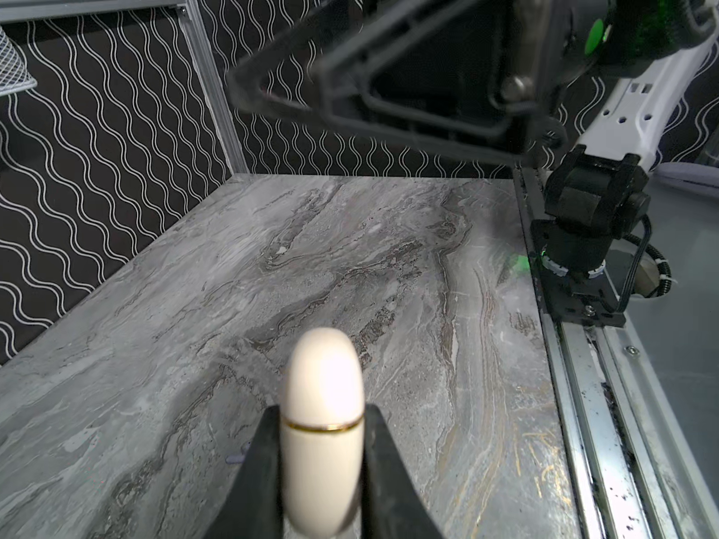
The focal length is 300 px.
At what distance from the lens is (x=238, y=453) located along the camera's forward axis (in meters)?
0.306

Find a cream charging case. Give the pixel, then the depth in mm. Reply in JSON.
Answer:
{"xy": [322, 373], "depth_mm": 76}

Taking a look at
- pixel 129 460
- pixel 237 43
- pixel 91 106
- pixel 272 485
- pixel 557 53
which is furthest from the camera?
pixel 237 43

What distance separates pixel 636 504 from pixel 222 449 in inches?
14.06

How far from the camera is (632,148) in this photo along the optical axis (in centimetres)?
33.3

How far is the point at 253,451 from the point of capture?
0.252 ft

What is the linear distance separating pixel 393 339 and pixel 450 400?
0.090 m

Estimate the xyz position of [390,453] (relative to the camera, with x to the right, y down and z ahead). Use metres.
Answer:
(0.007, 0.043, 0.080)

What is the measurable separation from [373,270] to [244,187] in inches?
18.61

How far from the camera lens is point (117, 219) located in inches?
22.28

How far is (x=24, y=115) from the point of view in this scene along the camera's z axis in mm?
409

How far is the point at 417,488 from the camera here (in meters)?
0.282

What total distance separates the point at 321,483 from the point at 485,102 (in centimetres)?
11.6

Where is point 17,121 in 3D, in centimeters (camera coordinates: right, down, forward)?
(-54.0, -21.7, 40.3)

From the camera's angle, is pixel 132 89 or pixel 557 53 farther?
pixel 132 89

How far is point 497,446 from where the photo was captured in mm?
304

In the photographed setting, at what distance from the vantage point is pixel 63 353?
1.337 ft

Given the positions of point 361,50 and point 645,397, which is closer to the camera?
point 361,50
